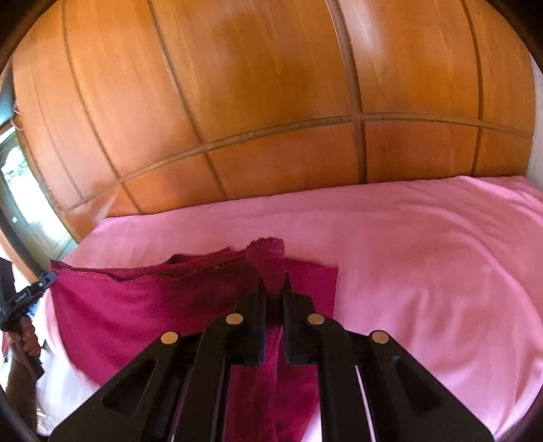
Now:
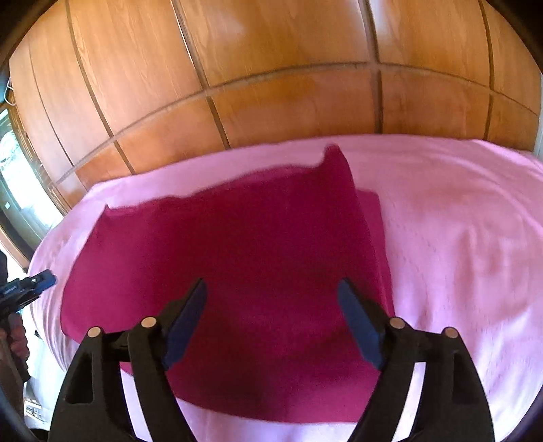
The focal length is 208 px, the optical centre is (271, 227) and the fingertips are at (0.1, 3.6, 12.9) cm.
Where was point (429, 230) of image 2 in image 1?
[379, 297]
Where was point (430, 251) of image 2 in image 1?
[376, 317]
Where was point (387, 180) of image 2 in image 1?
[354, 243]
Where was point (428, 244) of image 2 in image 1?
[375, 311]
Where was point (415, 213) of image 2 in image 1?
[372, 280]
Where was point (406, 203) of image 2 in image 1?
[365, 270]
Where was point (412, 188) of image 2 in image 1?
[377, 250]
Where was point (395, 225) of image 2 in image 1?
[348, 295]
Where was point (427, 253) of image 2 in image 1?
[372, 319]
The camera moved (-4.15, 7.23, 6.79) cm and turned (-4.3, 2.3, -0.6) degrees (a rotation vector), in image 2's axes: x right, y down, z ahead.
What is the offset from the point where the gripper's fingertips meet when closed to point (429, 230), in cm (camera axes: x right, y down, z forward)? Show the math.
Match in image 1: (379, 297)
Lens distortion: too large to triangulate
Depth: about 18.8 cm
Right of the camera: about 18.0 cm
Down from the camera: about 0.4 cm
Offset = (right, down, depth) - fingertips = (18.0, 0.4, 18.8) - (0.1, 3.6, 12.9) = (17.9, -3.2, 5.9) cm
If I closed now, would that point be between the fingertips? no
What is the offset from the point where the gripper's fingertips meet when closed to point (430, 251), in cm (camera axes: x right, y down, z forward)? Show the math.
Match in image 1: (376, 317)
Lens distortion: too large to triangulate
Depth: about 17.2 cm
Right of the camera: about 16.9 cm
Down from the camera: about 2.5 cm
Offset = (right, down, depth) - fingertips = (16.9, 2.5, 17.2) - (0.1, 3.6, 12.9) = (16.8, -1.1, 4.3) cm
If I closed now, would that point be between the fingertips? no
